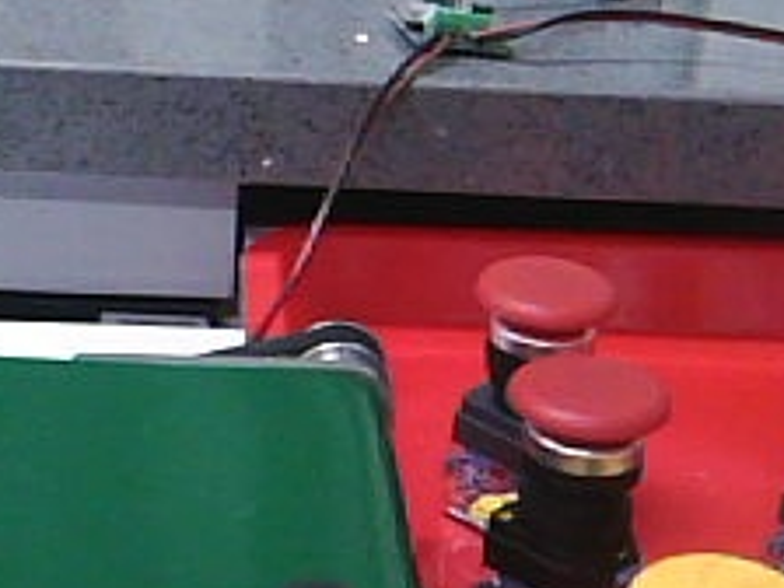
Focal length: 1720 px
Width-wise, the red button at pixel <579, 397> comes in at 0.036 m.
